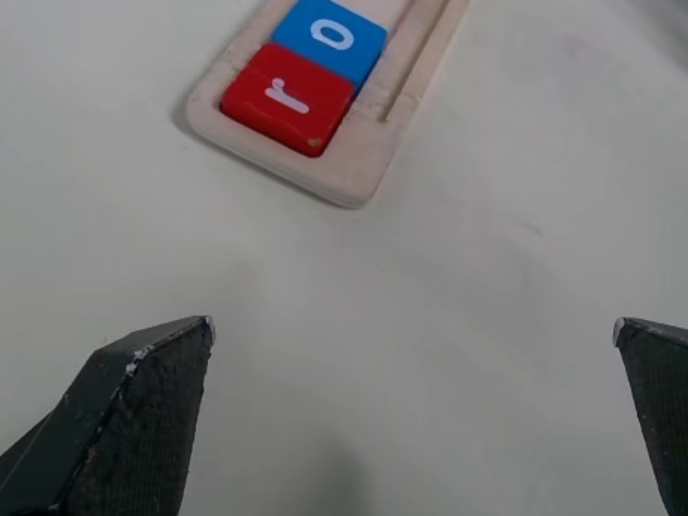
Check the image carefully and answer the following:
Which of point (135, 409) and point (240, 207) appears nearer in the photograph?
point (135, 409)

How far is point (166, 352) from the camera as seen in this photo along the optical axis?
0.081 meters

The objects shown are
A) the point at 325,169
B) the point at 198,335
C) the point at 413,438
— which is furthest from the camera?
the point at 325,169

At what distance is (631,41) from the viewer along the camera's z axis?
0.242m

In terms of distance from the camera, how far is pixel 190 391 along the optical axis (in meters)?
0.090

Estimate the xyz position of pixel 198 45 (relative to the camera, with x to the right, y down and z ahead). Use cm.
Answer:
(-4.3, -6.3, 18.0)

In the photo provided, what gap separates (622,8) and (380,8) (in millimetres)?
115

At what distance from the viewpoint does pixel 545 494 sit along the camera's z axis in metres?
0.128

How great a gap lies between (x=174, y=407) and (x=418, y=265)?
0.293 feet

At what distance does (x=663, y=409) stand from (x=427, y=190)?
10.0 centimetres

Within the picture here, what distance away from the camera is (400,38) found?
20.6 centimetres

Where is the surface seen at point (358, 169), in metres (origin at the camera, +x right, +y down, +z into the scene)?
(0.004, -0.025, 0.168)

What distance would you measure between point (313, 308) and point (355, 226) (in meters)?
0.028

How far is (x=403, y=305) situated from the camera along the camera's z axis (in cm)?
15.1

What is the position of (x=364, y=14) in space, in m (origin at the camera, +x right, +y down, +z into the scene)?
(0.007, -0.084, 0.209)

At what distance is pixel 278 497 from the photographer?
11.8 cm

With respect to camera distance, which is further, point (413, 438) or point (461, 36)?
point (461, 36)

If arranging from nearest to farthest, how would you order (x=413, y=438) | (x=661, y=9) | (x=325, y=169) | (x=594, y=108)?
(x=413, y=438) < (x=325, y=169) < (x=594, y=108) < (x=661, y=9)

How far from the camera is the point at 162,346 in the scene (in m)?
0.080

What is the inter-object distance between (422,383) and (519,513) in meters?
0.036

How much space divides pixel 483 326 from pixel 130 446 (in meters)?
0.105

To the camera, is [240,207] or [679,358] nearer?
[679,358]

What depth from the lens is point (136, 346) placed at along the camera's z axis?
0.254 feet
